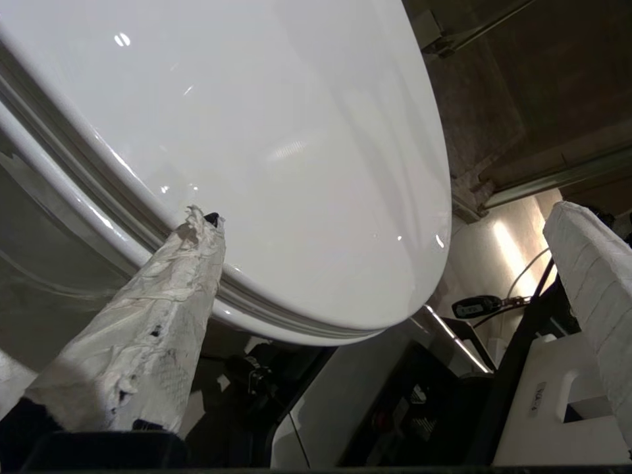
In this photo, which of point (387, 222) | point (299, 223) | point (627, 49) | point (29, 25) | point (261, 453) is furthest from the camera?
point (627, 49)

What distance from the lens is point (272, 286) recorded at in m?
0.267

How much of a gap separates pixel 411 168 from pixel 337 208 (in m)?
0.107

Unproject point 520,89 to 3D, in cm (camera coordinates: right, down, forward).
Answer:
(74.7, -53.8, 150.7)

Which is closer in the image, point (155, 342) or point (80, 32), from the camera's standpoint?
point (155, 342)

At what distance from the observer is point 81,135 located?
216 millimetres

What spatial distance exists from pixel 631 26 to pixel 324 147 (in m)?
1.436

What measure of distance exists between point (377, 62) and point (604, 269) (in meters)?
0.341

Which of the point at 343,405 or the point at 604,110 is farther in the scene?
the point at 604,110

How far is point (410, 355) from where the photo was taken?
61.0 centimetres

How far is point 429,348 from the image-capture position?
0.645 metres

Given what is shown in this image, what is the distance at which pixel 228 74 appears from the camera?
0.278 m

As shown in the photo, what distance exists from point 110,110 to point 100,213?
0.056m

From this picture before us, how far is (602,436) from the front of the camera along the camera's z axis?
0.290 meters

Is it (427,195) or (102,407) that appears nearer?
(102,407)

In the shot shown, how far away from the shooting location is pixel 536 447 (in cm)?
33.0

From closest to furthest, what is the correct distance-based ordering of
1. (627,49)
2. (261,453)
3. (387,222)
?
(387,222) → (261,453) → (627,49)

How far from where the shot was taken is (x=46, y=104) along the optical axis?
0.698 feet

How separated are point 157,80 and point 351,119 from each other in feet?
0.512

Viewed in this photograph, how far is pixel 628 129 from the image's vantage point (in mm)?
992

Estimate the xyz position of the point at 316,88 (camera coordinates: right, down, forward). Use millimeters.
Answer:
(2, -113, 330)

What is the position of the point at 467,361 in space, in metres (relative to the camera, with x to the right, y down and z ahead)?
(0.259, 0.211, 0.704)

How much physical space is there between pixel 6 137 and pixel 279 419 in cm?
36.3
